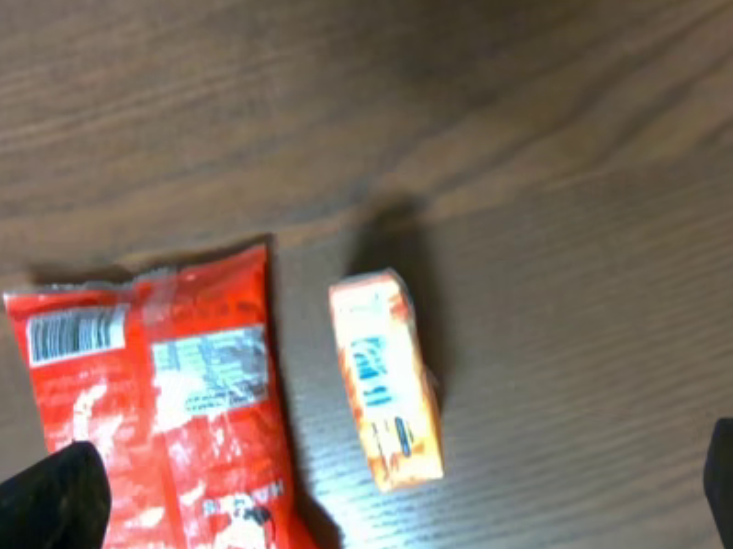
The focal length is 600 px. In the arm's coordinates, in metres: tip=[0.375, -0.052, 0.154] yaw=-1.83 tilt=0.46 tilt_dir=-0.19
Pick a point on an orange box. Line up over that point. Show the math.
Orange box: pixel (386, 377)
Spot straight below the gripper: (404, 375)
Offset right in the picture ≈ -0.006 m
Offset up in the picture ≈ -0.001 m
Picture right, in the arm's axes = (cos(yaw), sin(yaw)) = (cos(-1.83), sin(-1.83)) = (-0.256, -0.967)
Picture up, in the arm's axes = (-sin(yaw), cos(yaw)) = (0.967, -0.256)
Move = offset right × picture right + offset up × picture up = -0.006 × (-0.256, -0.967) + (-0.001) × (0.967, -0.256) = (0.001, 0.006) m
Target = tip + move = (0.375, -0.052) + (0.001, 0.006) = (0.376, -0.046) m
Length of the move = √(0.001² + 0.006²) = 0.006 m
Lined up before moving (within 0.02 m)? 0.006 < 0.02, so yes
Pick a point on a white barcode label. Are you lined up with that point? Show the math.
White barcode label: pixel (72, 333)
Spot straight below the gripper: (404, 375)
Offset right in the picture ≈ -0.131 m
Offset up in the picture ≈ 0.012 m
Picture right, in the arm's axes = (cos(yaw), sin(yaw)) = (cos(-1.83), sin(-1.83)) = (-0.256, -0.967)
Picture up, in the arm's axes = (-sin(yaw), cos(yaw)) = (0.967, -0.256)
Move = offset right × picture right + offset up × picture up = -0.131 × (-0.256, -0.967) + 0.012 × (0.967, -0.256) = (0.045, 0.124) m
Target = tip + move = (0.375, -0.052) + (0.045, 0.124) = (0.420, 0.072) m
Length of the move = √(0.045² + 0.124²) = 0.132 m
Lined up (within 0.02 m)? 0.132 ≥ 0.02, so no
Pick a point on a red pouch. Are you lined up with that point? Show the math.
Red pouch: pixel (146, 351)
Spot straight below the gripper: (404, 375)
Offset right in the picture ≈ -0.101 m
Offset up in the picture ≈ 0.005 m
Picture right, in the arm's axes = (cos(yaw), sin(yaw)) = (cos(-1.83), sin(-1.83)) = (-0.256, -0.967)
Picture up, in the arm's axes = (-sin(yaw), cos(yaw)) = (0.967, -0.256)
Move = offset right × picture right + offset up × picture up = -0.101 × (-0.256, -0.967) + 0.005 × (0.967, -0.256) = (0.031, 0.096) m
Target = tip + move = (0.375, -0.052) + (0.031, 0.096) = (0.406, 0.044) m
Length of the move = √(0.031² + 0.096²) = 0.101 m
Lined up (within 0.02 m)? 0.101 ≥ 0.02, so no
